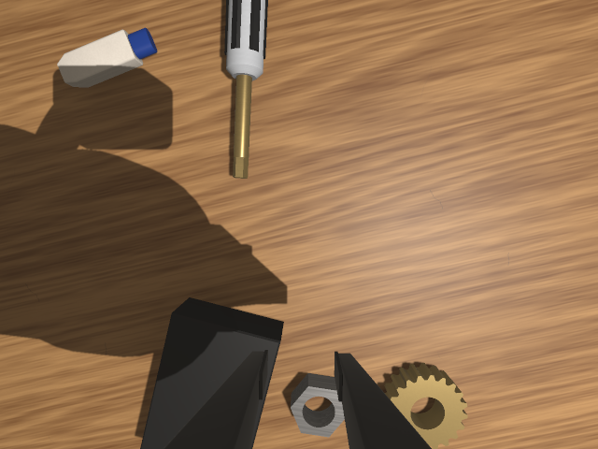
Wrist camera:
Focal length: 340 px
Q1. Is the screwdriver at 244,67 farther from the camera than the nut at 312,417? (yes/no)
A1. No

Q2. Tell me how far into the scene the box at 204,363 sits, measured from the camera. Use a full sentence.
A2. As far as I can tell, the box at 204,363 is 16.3 centimeters from the camera.

Q3. Depth estimate for the plug at 106,58, please. Use a full sentence.
A3. The distance between the lens and the plug at 106,58 is 16.7 centimeters.

Q4. If I'm looking through this camera, how far away is the gear at 441,412? Use a full sentence.
A4. The scene depth at the gear at 441,412 is 18.1 centimeters.

Q5. Does the surface at 371,54 sit beyond the 30 centimeters mark from the camera? (yes/no)
A5. No

